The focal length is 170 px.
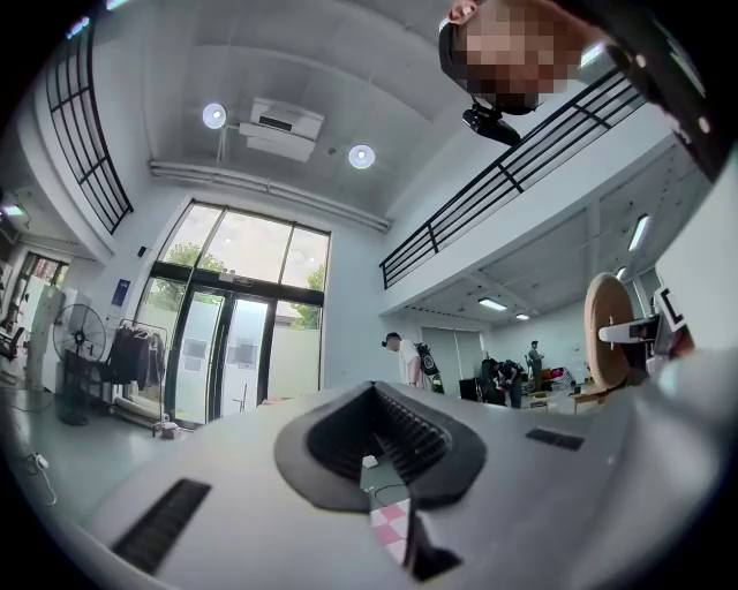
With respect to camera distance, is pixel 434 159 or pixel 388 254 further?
pixel 388 254

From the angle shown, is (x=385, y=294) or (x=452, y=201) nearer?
(x=452, y=201)

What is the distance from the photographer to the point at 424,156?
3072mm

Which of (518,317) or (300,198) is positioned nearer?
(300,198)

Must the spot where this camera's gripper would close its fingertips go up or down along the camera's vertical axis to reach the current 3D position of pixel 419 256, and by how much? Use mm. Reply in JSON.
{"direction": "up", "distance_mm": 852}

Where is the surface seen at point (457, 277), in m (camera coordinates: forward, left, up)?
(2.302, -1.241, 0.293)

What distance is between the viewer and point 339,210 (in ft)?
12.905

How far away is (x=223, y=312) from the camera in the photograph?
2.485 m

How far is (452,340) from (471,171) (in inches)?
170.94

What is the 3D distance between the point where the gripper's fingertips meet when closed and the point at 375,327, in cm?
354.7

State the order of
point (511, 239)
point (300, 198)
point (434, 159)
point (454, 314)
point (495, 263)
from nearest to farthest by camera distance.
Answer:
1. point (511, 239)
2. point (495, 263)
3. point (434, 159)
4. point (300, 198)
5. point (454, 314)

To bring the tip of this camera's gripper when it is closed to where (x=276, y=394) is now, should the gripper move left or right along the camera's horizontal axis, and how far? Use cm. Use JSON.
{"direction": "left", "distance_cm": 154.9}

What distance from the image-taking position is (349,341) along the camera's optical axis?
127.20 inches

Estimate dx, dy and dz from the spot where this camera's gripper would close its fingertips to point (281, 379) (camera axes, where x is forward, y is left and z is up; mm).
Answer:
(2494, 1483, -1334)

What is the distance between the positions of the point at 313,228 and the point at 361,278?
177.8 centimetres

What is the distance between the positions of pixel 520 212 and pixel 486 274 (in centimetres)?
137.6

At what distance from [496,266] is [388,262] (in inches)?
93.15

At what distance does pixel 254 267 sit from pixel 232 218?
4.829 feet

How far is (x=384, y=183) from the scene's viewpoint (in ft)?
14.212

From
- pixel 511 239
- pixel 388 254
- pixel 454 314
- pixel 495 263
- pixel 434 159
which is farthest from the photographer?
pixel 454 314

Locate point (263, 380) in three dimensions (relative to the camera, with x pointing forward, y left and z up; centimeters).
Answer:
(243.9, 173.4, -136.5)

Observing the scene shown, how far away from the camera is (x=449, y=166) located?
2.731m

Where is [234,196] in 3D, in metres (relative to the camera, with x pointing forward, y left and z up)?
(2.942, 2.961, 2.235)

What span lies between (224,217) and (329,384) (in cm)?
419.4

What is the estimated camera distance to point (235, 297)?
2681 millimetres

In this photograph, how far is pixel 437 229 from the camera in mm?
2859

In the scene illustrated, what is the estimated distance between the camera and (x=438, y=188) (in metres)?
2.950
